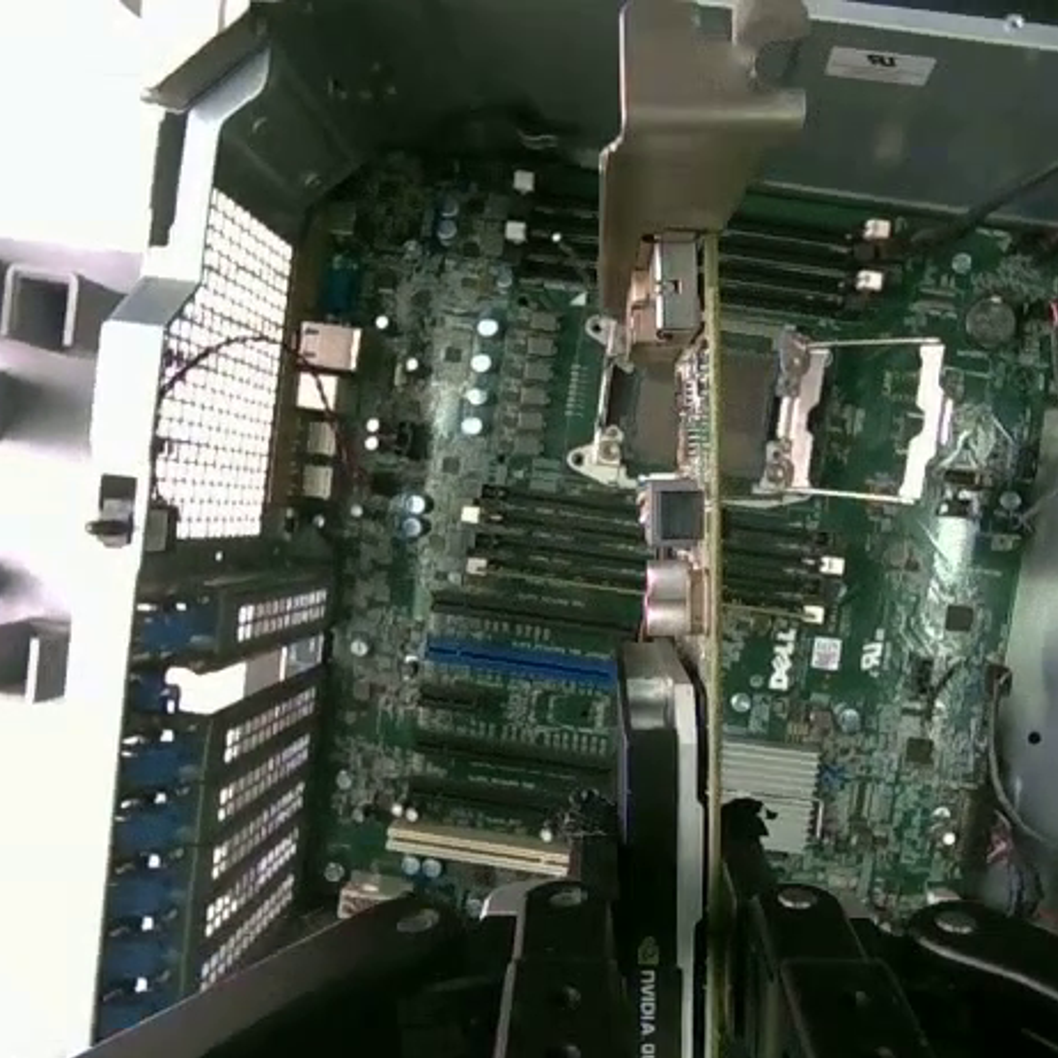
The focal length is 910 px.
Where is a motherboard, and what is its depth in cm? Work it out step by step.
Pixel: (880, 402)
Edge pixels: (317, 513), (1011, 602)
Size in pixels = √((1011 − 317)² + (602 − 513)²) = 700 px
Real size ≈ 29.8 cm
Depth = focal length × real size ÷ size in pixels = 910 × 29.8 ÷ 700 = 38.7 cm
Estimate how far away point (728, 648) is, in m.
0.387
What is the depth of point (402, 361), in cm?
38.5
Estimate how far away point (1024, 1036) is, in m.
0.091
